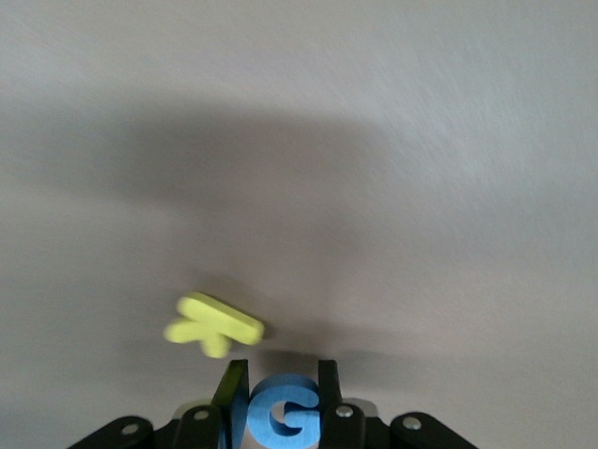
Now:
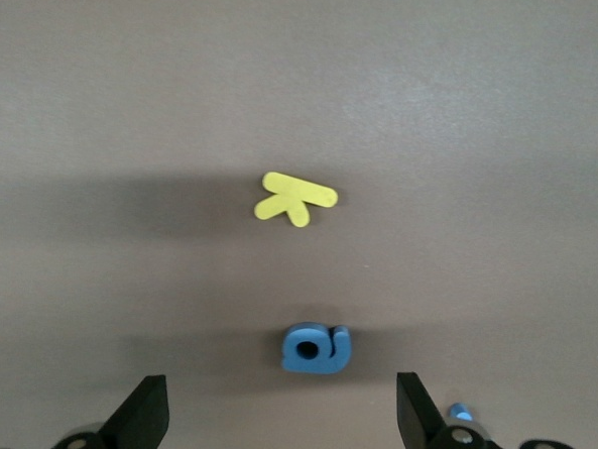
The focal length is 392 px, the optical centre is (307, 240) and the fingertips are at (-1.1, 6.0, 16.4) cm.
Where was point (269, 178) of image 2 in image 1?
[187, 302]
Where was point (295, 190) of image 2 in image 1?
[214, 320]
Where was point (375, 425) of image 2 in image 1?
out of view
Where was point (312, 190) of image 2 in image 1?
[232, 323]
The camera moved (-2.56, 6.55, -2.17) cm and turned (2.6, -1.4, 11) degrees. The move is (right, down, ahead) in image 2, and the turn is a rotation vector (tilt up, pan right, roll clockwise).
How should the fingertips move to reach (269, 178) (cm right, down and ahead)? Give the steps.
In image 1: (187, 302)
Lens distortion: small
With the camera's turn undone = (187, 302) rotated by (-2.6, 1.4, -11) degrees = (212, 341)
Parallax in y = 341 - 178 = 163 px
Pixels from centre = 341 - 240 = 101 px
Depth = (focal length · move down - pixels from centre · move ahead) / parallax = (392 · 6.55 - 101 · (-2.17)) / 163 = (2567.6 - (-219.17)) / 163 = 2786.77 / 163 = 17.1 cm
Right of the camera = (x - centre x) · depth / focal length = (269 - 307) · 17.1 / 392 = -1.7 cm
Down from the camera = (y - centre y) · depth / focal length = (178 - 240) · 17.1 / 392 = -2.7 cm
From the fingertips = (right, down, depth) - fingertips = (-1.7, -2.7, 17.1) - (-1.1, 6.0, 16.4) = (-0.6, -8.7, 0.7) cm
Between the fingers? no
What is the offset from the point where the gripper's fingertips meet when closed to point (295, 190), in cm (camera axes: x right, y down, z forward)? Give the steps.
In image 1: (214, 320)
Lens distortion: small
With the camera's turn undone = (214, 320) rotated by (-2.6, 1.4, -11) degrees = (242, 354)
Parallax in y = 354 - 190 = 164 px
Pixels from centre = 354 - 240 = 114 px
Depth = (focal length · move down - pixels from centre · move ahead) / parallax = (392 · 6.55 - 114 · (-2.17)) / 164 = (2567.6 - (-247.38)) / 164 = 2814.98 / 164 = 17.2 cm
Right of the camera = (x - centre x) · depth / focal length = (295 - 307) · 17.2 / 392 = -0.5 cm
Down from the camera = (y - centre y) · depth / focal length = (190 - 240) · 17.2 / 392 = -2.2 cm
From the fingertips = (right, down, depth) - fingertips = (-0.5, -2.2, 17.2) - (-1.1, 6.0, 16.4) = (0.6, -8.2, 0.8) cm
Between the fingers? no
